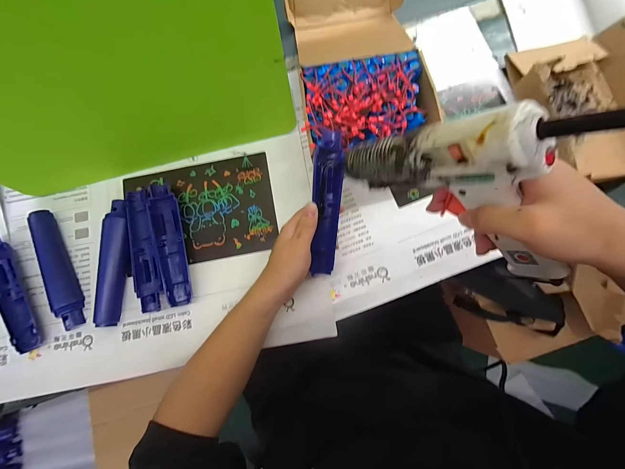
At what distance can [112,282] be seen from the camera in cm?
36.4

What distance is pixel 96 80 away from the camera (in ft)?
1.304

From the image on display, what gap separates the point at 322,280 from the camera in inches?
14.50

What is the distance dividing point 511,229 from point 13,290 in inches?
22.10

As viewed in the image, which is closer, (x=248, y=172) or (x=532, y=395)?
(x=248, y=172)

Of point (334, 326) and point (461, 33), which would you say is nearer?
point (334, 326)

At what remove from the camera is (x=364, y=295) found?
1.193 feet

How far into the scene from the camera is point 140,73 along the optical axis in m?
0.457

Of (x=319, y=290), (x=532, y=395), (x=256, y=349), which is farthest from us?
(x=532, y=395)

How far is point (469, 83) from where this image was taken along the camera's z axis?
1.380 ft

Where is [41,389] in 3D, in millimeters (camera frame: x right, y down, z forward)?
(-332, 190, 343)

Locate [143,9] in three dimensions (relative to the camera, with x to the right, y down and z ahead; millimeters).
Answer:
(-270, -358, 446)

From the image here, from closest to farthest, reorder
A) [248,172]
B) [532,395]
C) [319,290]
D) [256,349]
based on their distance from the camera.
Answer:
[256,349] → [319,290] → [248,172] → [532,395]

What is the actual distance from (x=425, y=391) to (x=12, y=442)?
2.285 ft

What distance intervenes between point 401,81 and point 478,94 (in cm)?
14.4

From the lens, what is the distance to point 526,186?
20.0 centimetres

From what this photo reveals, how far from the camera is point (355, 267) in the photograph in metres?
0.373

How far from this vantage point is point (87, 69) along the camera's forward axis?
381 millimetres

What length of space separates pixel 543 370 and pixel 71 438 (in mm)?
1256

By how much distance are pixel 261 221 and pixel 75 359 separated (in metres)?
0.289

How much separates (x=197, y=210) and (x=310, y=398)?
321mm

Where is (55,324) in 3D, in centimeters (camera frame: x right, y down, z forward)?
(-33.3, 11.6, 36.2)

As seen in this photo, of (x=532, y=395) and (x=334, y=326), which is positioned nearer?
(x=334, y=326)
